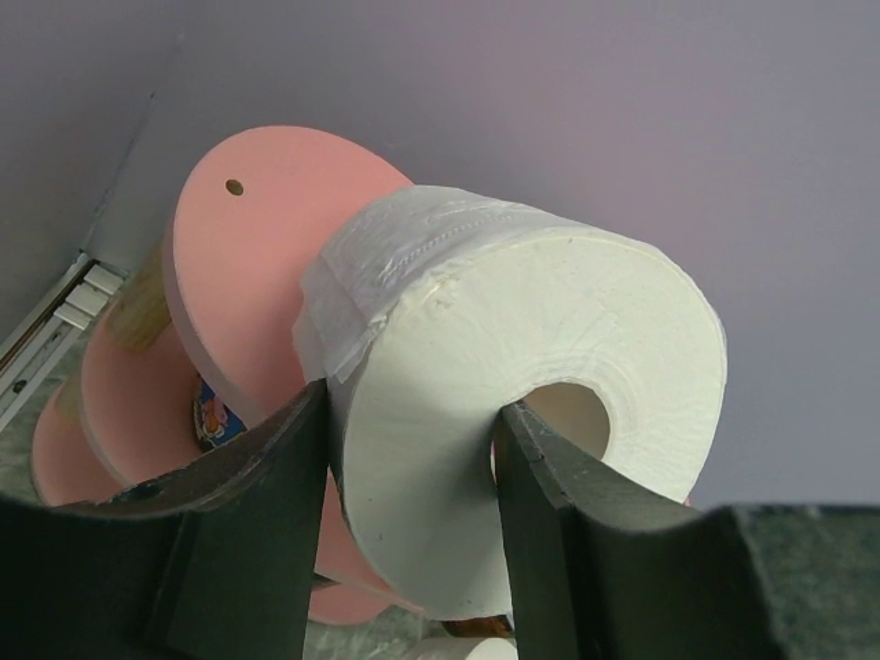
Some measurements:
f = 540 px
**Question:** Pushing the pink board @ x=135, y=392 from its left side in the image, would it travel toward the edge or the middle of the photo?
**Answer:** the middle

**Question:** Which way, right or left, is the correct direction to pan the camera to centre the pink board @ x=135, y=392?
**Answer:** left

